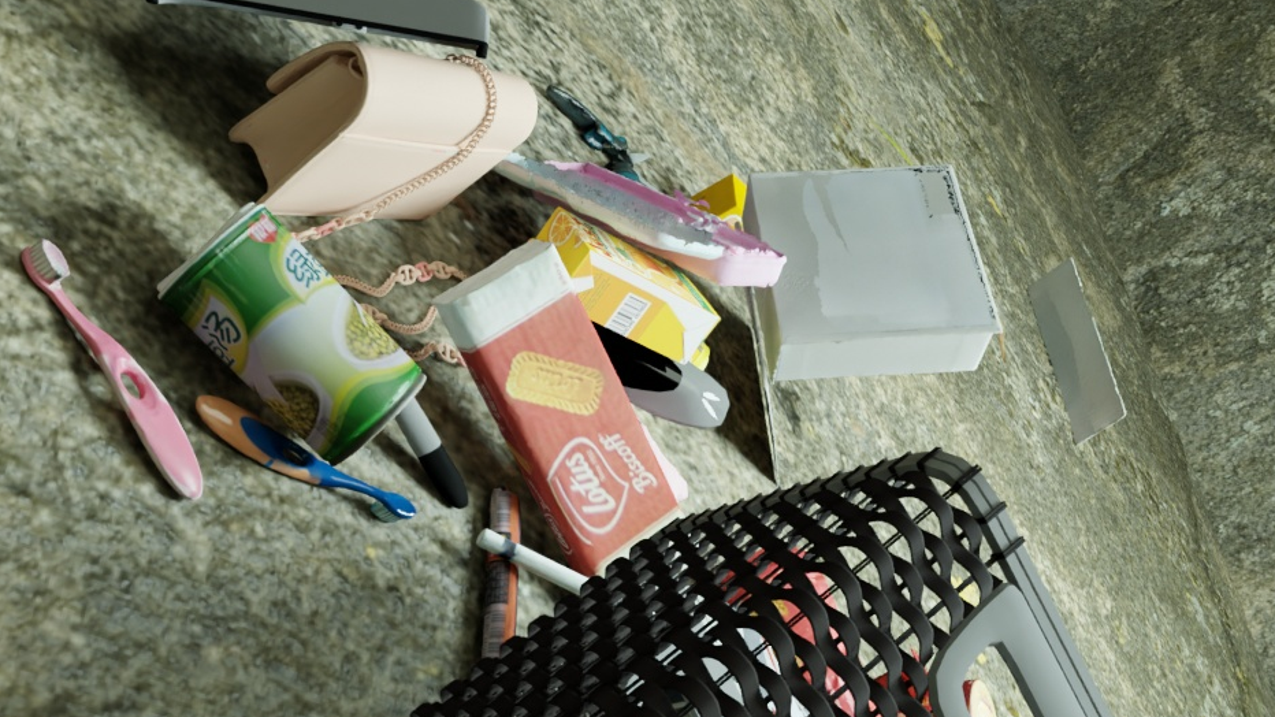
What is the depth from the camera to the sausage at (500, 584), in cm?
70.5
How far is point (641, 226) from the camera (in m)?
0.845
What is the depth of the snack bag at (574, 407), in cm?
74.6
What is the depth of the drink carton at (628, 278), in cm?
80.8
